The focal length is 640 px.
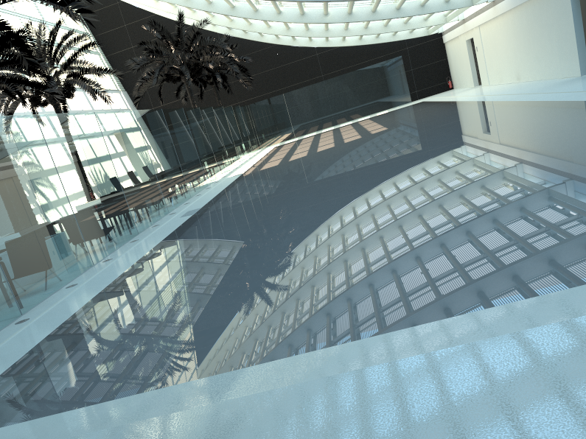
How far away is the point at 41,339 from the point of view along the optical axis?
690 cm

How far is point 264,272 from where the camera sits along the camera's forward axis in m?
6.97

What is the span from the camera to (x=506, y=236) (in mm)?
5639

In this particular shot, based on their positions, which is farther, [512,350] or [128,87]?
[128,87]

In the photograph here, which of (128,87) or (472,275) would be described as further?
(128,87)

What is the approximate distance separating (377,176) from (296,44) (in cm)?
2951

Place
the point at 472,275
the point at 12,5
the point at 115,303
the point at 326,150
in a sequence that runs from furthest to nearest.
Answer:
the point at 12,5 > the point at 326,150 > the point at 115,303 > the point at 472,275

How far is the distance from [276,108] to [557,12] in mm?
20937

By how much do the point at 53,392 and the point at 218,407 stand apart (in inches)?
79.1

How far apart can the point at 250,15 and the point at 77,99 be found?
33.4 feet

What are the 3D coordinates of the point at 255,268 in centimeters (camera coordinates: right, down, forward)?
(-43, 56, 734)

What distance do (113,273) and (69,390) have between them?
5.23 meters

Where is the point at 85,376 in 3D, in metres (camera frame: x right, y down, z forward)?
(-1.71, 1.28, 5.10)

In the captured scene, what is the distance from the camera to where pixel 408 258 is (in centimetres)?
584

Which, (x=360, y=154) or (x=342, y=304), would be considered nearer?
(x=342, y=304)

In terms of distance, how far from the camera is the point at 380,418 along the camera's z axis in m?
2.97

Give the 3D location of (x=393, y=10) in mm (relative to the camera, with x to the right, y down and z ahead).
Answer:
(3981, -8210, 27840)

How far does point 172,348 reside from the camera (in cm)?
521

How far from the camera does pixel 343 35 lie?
34.0m

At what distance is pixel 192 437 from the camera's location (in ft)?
10.9

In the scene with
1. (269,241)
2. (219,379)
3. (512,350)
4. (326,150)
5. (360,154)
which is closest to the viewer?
(512,350)

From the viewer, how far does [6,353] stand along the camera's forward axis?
264 inches

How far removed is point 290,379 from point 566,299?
171cm
